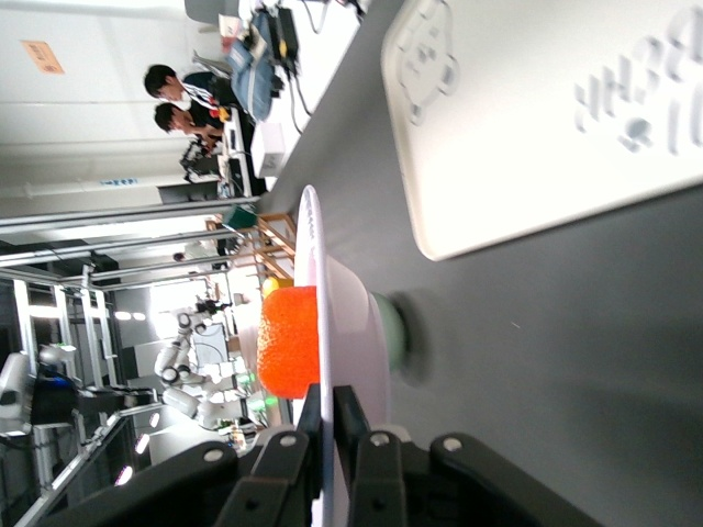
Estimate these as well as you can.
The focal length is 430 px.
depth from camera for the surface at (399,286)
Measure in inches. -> 22.5
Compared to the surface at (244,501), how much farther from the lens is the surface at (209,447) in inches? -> 1.0
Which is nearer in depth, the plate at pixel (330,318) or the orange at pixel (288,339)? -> plate
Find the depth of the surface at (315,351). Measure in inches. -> 8.3
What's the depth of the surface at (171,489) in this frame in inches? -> 3.8
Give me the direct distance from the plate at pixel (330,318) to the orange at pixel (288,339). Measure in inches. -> 2.6
